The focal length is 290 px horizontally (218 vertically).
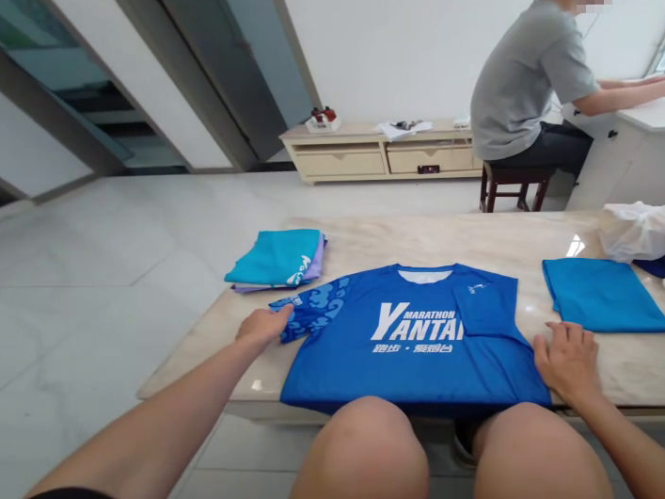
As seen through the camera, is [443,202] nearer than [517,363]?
No

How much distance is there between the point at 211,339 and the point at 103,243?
167.8 centimetres

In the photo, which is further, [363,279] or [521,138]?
[521,138]

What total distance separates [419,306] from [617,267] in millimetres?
475

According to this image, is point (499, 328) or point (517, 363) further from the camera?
point (499, 328)

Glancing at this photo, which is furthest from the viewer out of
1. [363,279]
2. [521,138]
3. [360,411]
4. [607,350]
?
[521,138]

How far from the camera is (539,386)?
371 mm

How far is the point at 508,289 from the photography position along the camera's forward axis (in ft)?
1.821

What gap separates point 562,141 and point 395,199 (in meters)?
1.129

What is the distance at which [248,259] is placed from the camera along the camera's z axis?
0.821 metres

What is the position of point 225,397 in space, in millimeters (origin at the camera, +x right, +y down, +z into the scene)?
(-122, 237, 397)

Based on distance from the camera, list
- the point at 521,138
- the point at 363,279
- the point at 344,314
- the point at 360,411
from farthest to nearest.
1. the point at 521,138
2. the point at 363,279
3. the point at 344,314
4. the point at 360,411

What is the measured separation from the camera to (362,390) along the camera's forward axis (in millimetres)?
478

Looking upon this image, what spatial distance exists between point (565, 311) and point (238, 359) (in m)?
0.568

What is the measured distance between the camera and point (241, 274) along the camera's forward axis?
2.541 feet

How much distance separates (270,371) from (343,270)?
0.325m

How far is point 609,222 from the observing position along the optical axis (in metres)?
0.525

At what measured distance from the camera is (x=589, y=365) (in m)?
0.338

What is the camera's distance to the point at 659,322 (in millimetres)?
376

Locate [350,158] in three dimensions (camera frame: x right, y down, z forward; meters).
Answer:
(0.137, -0.814, 2.117)

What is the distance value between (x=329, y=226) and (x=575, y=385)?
83.0 centimetres

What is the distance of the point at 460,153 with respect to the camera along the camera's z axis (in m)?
1.826

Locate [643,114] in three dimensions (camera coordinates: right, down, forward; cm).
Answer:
(88.5, -54.1, 65.7)
